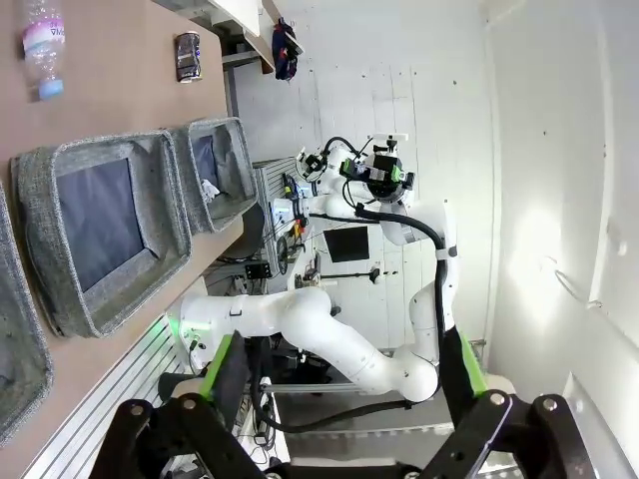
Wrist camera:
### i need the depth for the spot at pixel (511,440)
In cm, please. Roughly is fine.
9 centimetres

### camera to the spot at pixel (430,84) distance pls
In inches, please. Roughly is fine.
131 inches

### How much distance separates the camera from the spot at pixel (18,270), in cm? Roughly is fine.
23 centimetres

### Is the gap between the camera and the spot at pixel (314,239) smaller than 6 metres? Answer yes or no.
yes

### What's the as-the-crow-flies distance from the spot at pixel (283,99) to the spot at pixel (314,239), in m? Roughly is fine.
1.55 metres

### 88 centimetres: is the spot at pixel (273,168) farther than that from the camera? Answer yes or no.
yes

